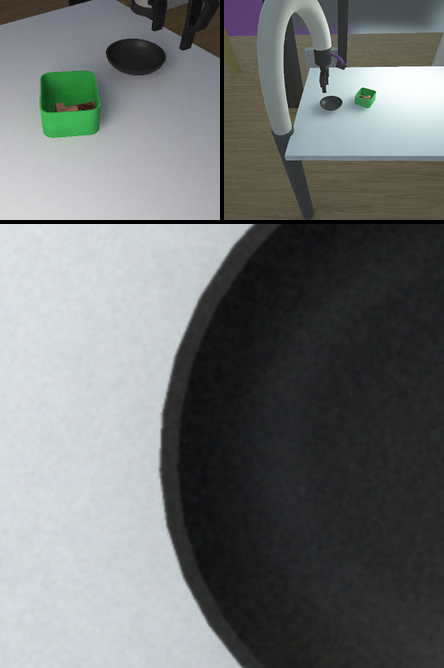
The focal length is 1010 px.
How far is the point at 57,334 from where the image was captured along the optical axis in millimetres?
193

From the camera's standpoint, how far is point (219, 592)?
6.93 inches

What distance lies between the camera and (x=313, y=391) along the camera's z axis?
7.39 inches

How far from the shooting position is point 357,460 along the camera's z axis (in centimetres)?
19.0

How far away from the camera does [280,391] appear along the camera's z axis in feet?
0.609

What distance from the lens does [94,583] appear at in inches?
7.99
